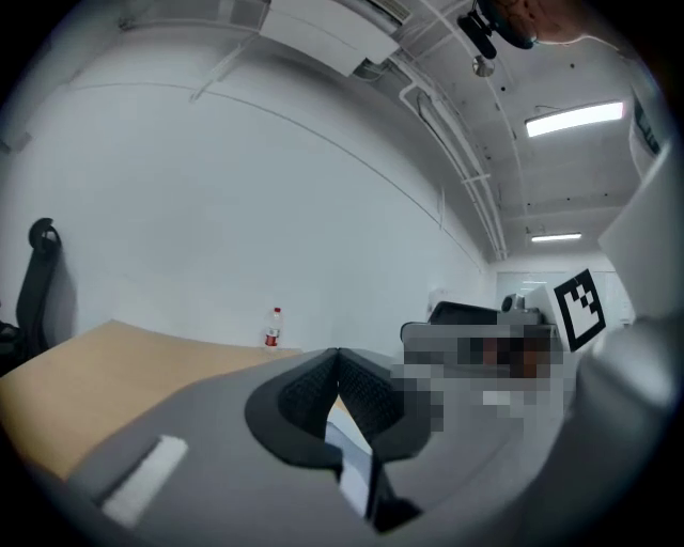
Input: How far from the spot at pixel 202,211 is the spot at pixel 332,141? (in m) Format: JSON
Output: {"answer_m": 0.962}
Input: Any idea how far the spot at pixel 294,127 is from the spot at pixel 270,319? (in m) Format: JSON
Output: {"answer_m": 1.181}
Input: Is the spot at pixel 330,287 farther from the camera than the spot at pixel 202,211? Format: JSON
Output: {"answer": true}
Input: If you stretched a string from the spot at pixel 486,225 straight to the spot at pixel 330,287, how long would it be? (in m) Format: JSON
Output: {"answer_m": 3.381}
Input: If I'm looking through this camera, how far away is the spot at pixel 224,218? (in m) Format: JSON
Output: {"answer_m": 0.657}
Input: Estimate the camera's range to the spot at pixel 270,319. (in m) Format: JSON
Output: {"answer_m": 0.751}
